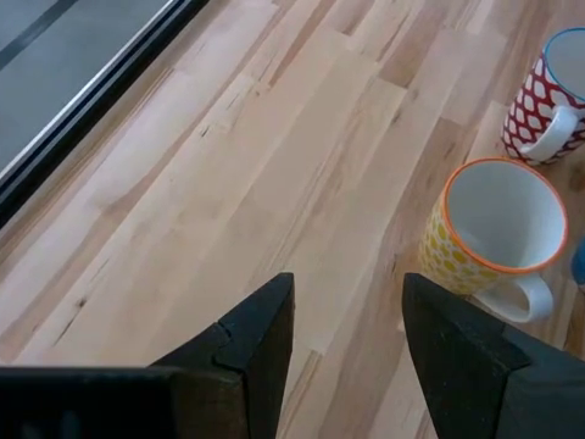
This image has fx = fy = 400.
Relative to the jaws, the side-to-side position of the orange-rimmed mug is 5.5 in right.
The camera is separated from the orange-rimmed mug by 13.2 in.
